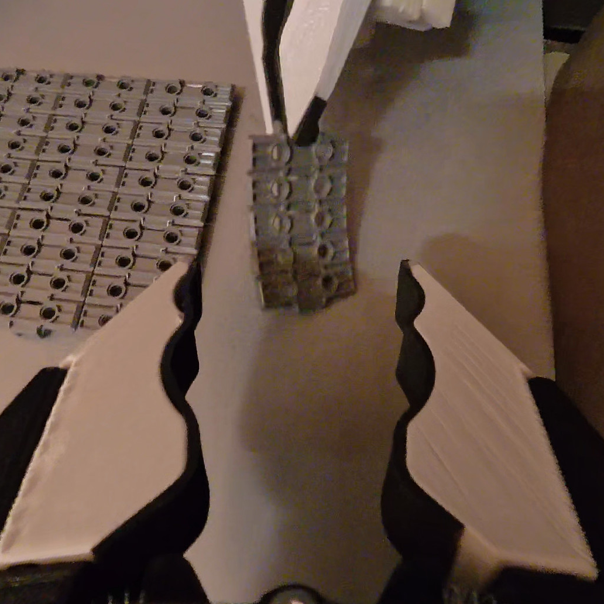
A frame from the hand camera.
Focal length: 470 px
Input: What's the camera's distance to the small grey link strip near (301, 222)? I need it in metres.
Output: 0.166
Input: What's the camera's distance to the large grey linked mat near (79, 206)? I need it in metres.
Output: 0.189
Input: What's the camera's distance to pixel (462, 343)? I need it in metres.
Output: 0.101
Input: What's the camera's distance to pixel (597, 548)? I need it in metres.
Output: 0.062
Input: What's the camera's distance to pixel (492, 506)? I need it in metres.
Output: 0.067
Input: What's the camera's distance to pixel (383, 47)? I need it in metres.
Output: 0.225
